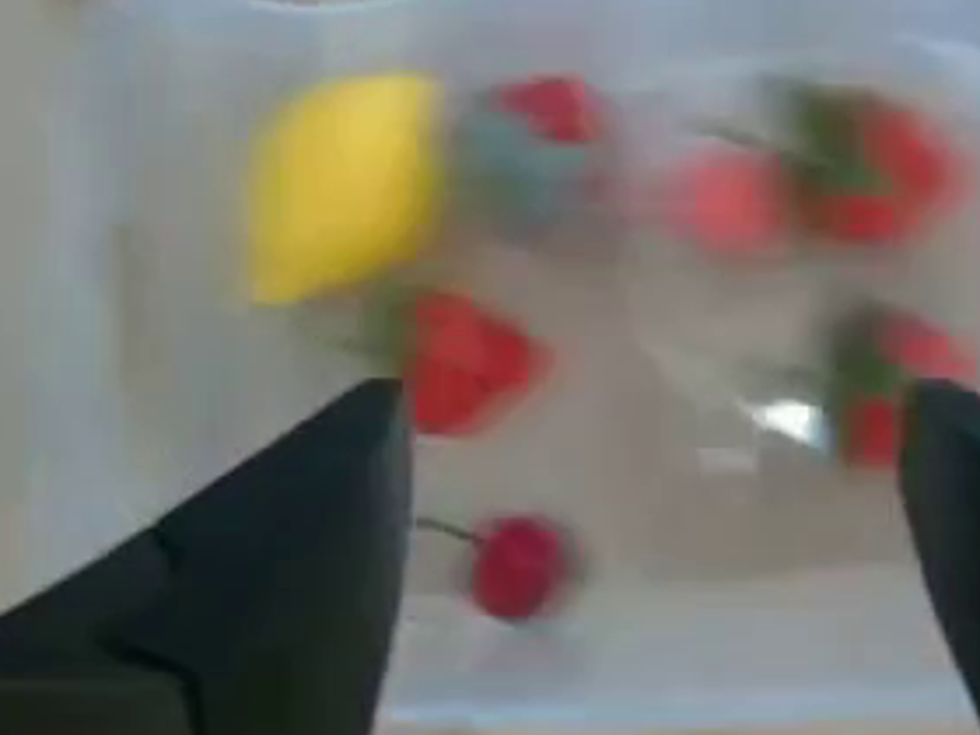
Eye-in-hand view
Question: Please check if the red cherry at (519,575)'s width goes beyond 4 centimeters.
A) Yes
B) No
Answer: B) No

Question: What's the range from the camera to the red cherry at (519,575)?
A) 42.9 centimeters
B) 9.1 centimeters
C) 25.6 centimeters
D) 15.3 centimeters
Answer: C) 25.6 centimeters

